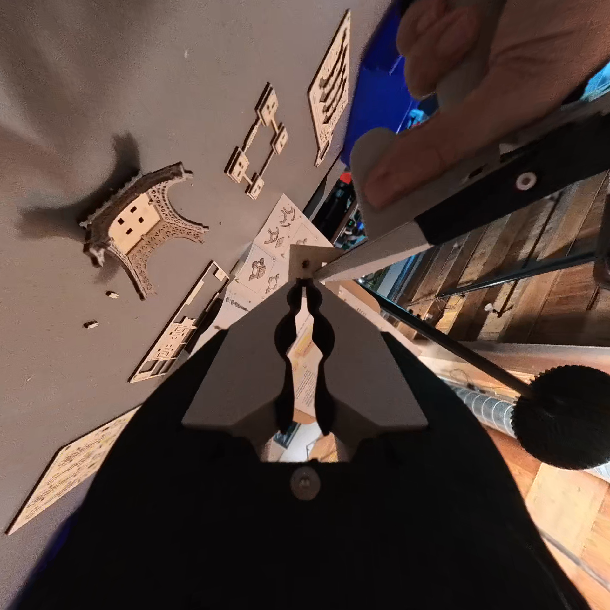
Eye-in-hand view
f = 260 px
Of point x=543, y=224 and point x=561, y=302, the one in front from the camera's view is point x=561, y=302.
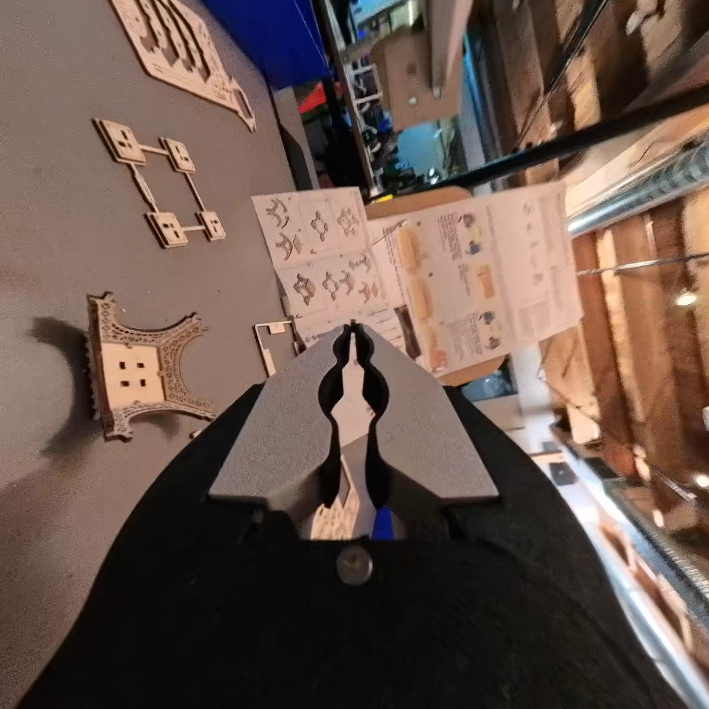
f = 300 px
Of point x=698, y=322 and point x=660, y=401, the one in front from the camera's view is point x=698, y=322.
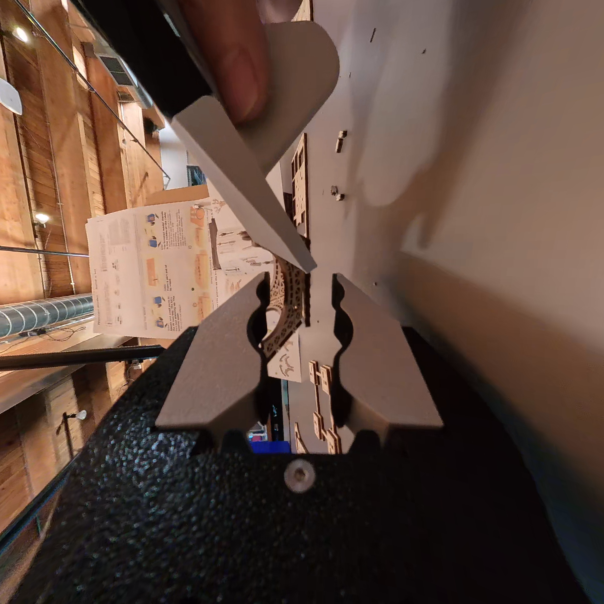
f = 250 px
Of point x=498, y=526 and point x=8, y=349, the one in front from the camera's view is point x=498, y=526.
